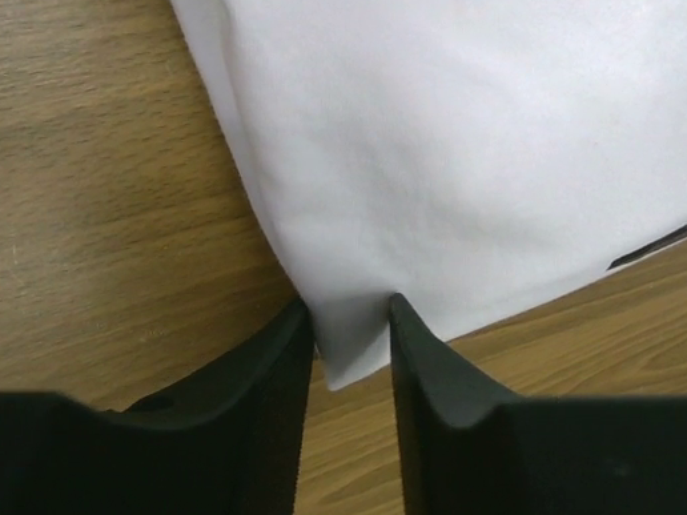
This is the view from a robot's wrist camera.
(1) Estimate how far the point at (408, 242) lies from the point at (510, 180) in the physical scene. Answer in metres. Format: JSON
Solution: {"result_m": 0.033}
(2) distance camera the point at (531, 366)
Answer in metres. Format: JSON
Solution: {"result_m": 0.195}
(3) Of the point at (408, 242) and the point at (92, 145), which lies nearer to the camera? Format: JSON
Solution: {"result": "point at (92, 145)"}
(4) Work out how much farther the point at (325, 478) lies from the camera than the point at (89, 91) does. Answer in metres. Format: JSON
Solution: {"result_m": 0.072}
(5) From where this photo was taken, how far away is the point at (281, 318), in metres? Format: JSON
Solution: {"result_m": 0.123}
